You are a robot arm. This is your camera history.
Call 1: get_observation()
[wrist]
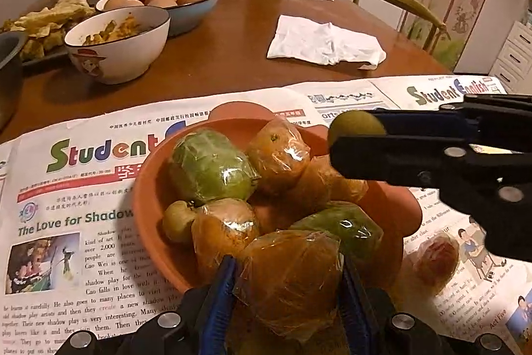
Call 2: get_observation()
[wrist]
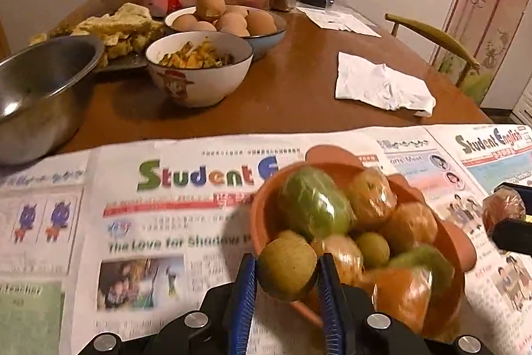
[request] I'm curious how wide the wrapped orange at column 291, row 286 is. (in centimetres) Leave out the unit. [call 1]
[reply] 3.5
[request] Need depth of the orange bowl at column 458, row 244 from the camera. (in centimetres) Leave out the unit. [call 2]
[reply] 19.7
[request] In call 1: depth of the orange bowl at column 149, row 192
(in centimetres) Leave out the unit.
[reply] 16.1
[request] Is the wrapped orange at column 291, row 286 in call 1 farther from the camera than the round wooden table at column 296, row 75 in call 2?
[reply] No.
